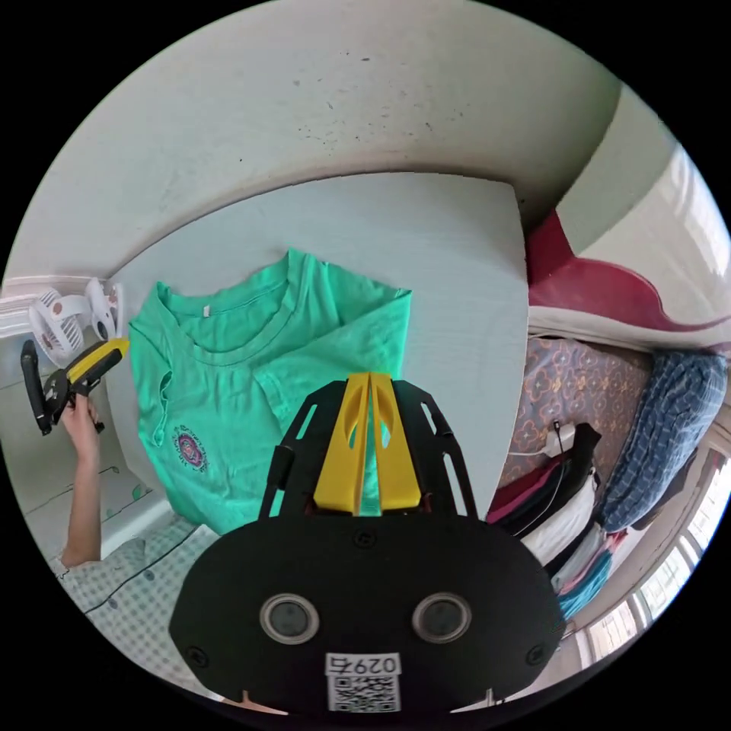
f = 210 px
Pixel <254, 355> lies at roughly 0.211 m from the camera.
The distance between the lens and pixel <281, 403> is 0.209 m.
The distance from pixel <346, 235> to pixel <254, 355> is 0.157 m.
